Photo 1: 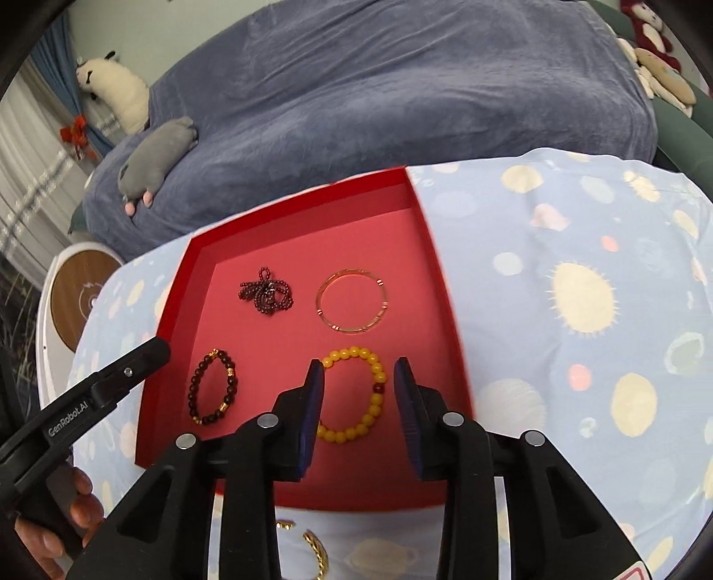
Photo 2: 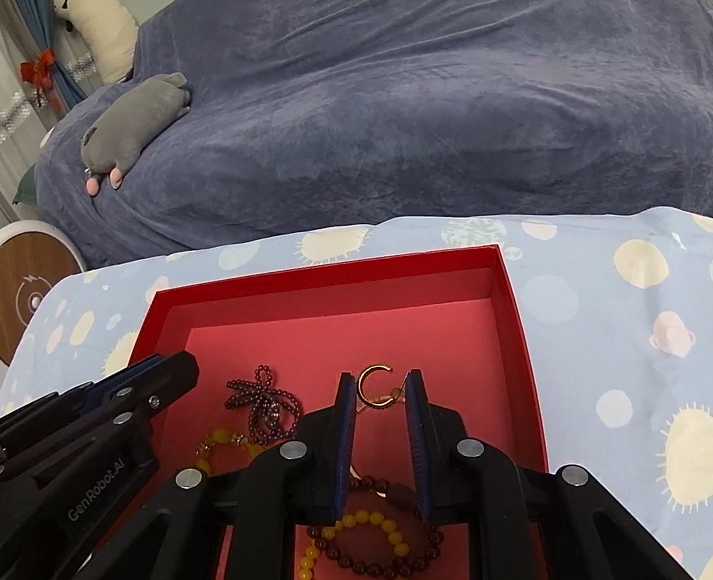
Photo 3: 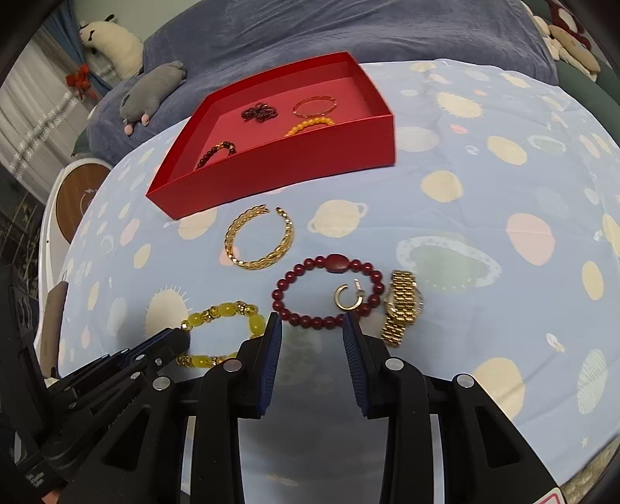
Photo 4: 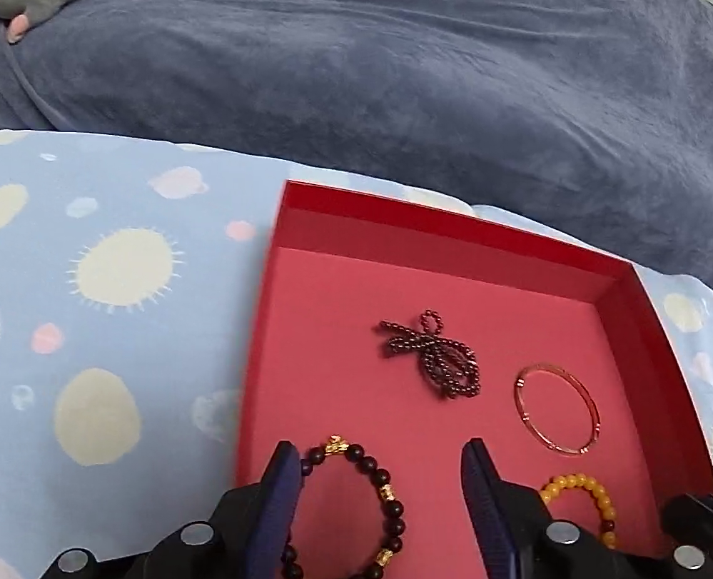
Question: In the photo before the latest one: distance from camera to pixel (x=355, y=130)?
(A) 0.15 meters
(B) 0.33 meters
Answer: (A)

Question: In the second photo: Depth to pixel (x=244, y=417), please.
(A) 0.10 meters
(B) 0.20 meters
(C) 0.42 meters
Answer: (B)

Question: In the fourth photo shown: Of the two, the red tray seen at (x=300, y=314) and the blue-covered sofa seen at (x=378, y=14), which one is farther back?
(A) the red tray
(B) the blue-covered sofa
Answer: (B)

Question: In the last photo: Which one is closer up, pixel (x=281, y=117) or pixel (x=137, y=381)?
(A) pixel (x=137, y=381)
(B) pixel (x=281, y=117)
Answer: (A)

